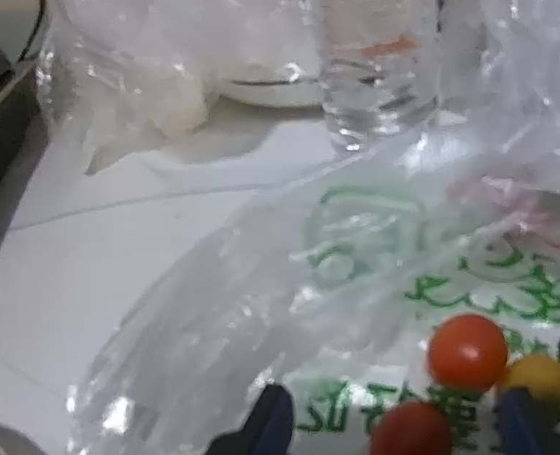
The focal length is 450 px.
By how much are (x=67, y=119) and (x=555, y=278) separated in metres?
0.315

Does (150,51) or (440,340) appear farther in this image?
(150,51)

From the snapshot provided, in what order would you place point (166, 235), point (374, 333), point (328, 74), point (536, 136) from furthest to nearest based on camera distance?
1. point (166, 235)
2. point (328, 74)
3. point (374, 333)
4. point (536, 136)

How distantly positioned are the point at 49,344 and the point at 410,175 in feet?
0.629

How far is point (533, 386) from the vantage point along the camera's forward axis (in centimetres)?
11.3

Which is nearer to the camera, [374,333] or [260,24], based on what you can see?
[374,333]

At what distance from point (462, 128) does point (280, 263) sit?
0.078 meters

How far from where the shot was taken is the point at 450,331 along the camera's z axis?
135 millimetres

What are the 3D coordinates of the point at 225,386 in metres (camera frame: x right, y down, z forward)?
(-0.019, 0.049, 0.133)

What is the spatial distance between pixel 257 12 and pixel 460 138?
6.15 inches

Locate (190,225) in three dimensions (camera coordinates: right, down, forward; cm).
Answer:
(-5.0, -0.2, 24.7)

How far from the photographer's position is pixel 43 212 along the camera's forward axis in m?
0.306

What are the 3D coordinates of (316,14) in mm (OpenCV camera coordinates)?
(12, -104, 199)

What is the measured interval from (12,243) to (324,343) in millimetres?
258

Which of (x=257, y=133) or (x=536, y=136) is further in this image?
(x=257, y=133)

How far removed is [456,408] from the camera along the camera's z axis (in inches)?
5.27

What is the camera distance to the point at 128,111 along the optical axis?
1.014ft

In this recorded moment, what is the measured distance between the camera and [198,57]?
0.258 metres

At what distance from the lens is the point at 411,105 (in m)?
0.223

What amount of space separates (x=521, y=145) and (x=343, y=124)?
0.394ft

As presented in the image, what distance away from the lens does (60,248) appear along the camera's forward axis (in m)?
0.264

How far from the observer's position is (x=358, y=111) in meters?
0.228

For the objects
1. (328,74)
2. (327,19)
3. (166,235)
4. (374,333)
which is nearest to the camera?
(374,333)
